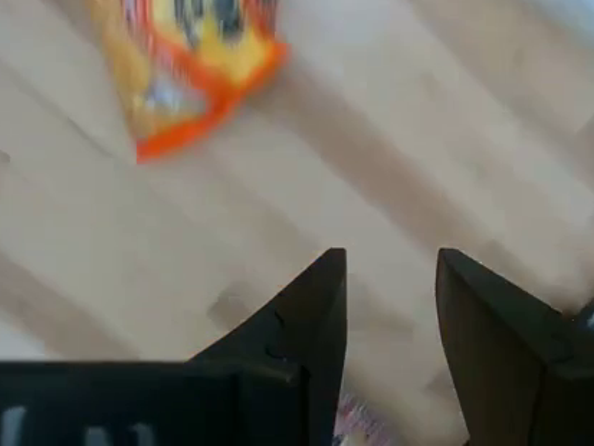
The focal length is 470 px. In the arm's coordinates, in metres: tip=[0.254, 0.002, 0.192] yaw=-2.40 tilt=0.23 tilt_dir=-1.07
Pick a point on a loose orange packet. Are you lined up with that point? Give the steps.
Loose orange packet: at (179, 28)
Where the gripper would land: (347, 178)
Error right in the image ~ -0.094 m
Error up in the image ~ 0.086 m
Image right, in the arm's axes = (cos(yaw), sin(yaw)) = (cos(-2.40), sin(-2.40)) = (-0.737, -0.675)
Image up, in the arm's axes = (-sin(yaw), cos(yaw)) = (0.675, -0.737)
Move = error right * image right + error up * image up = -0.094 * (-0.737, -0.675) + 0.086 * (0.675, -0.737) = (0.127, 0.000) m
Goal = tip + move = (0.254, 0.002) + (0.127, 0.000) = (0.381, 0.002) m
Distance to move = sqrt(0.127**2 + 0.000**2) = 0.127 m
Lined up (within 0.02 m)? 0.127 >= 0.02, so no
